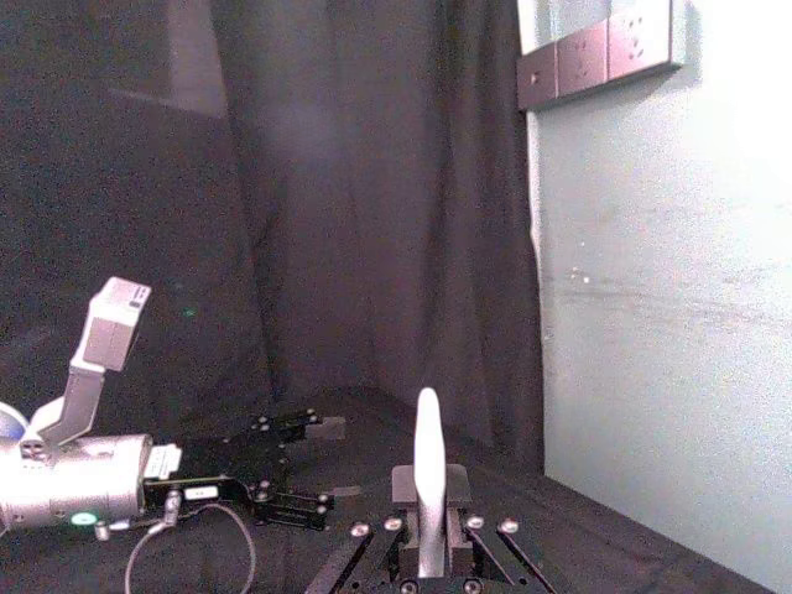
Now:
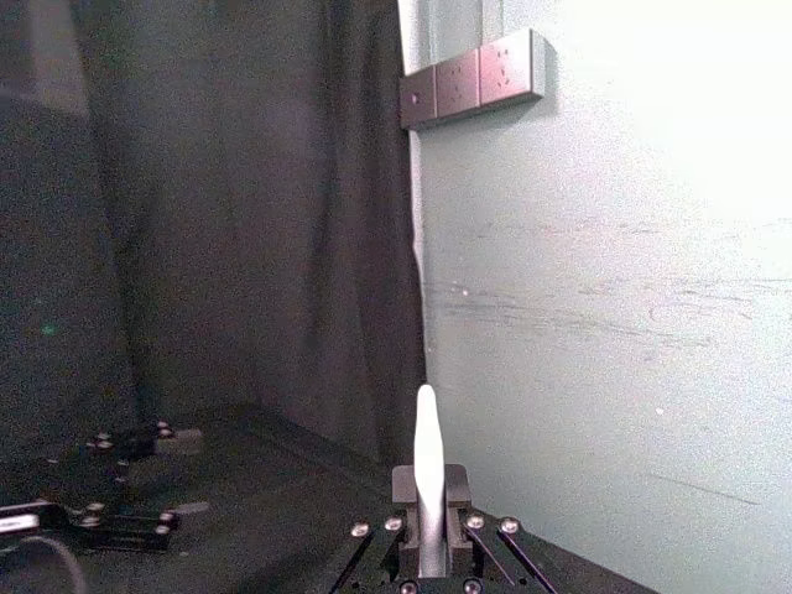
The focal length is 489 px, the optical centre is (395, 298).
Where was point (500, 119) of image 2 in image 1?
[630, 94]
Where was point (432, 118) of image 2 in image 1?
[552, 97]
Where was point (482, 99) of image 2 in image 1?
[610, 74]
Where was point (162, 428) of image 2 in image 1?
[311, 415]
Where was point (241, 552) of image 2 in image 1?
hidden
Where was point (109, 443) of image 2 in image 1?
[267, 426]
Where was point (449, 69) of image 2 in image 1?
[573, 45]
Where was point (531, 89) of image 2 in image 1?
[669, 59]
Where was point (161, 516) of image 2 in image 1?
[319, 497]
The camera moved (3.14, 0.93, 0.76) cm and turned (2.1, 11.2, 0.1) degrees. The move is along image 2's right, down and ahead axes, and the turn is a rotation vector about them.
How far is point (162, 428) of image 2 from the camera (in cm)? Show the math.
In image 1: (311, 415)
Lens distortion: small
Corrected for the turn = (311, 415) rotated by (-2.1, -11.2, -0.1) degrees = (207, 442)
Shift in x = 207 - 162 = 45 px
Pixels from centre = 207 - 395 = -188 px
Depth = (focal length * move right - pixels from centre * move ahead) / shift = (489 * 3.14 - (-188) * 0.76) / 45 = (1535.46 - (-142.88)) / 45 = 1678.34 / 45 = 37.3 cm
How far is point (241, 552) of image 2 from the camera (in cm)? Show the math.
In image 1: hidden, so can't triangulate
Depth by eye ≈ 42.7 cm
